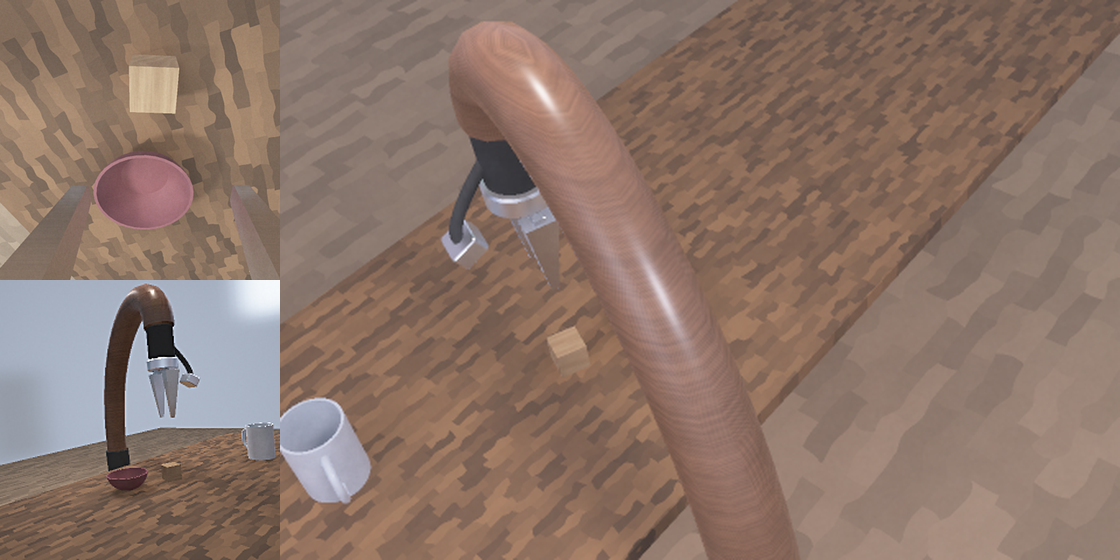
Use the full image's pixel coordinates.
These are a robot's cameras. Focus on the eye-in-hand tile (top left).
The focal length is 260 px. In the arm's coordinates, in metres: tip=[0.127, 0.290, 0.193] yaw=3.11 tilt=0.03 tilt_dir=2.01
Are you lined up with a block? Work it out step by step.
Block: pixel (153, 84)
Where the gripper would land: (157, 86)
Offset right in the image ≈ -0.003 m
Offset up in the image ≈ 0.002 m
Image right, in the arm's axes = (cos(yaw), sin(yaw)) = (cos(3.11), sin(3.11)) = (-1.000, 0.032)
Image up, in the arm's axes = (-sin(yaw), cos(yaw)) = (-0.032, -1.000)
Move = offset right × image right + offset up × image up = -0.003 × (-1.000, 0.032) + 0.002 × (-0.032, -1.000) = (0.003, -0.002) m
New position = tip + move = (0.127, 0.290) + (0.003, -0.002) = (0.130, 0.288) m
Length of the move = √(0.003² + (-0.002)²) = 0.004 m
Lined up (within 0.02 m)? 0.004 < 0.02, so yes
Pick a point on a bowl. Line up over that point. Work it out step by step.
Bowl: pixel (143, 190)
Where the gripper would land: (157, 86)
Offset right in the image ≈ -0.017 m
Offset up in the image ≈ -0.140 m
Image right, in the arm's axes = (cos(yaw), sin(yaw)) = (cos(3.11), sin(3.11)) = (-1.000, 0.032)
Image up, in the arm's axes = (-sin(yaw), cos(yaw)) = (-0.032, -1.000)
Move = offset right × image right + offset up × image up = -0.017 × (-1.000, 0.032) + (-0.140) × (-0.032, -1.000) = (0.021, 0.139) m
New position = tip + move = (0.127, 0.290) + (0.021, 0.139) = (0.148, 0.429) m
Length of the move = √(0.021² + 0.139²) = 0.141 m
Lined up already (within 0.02 m)? 0.141 ≥ 0.02, so no
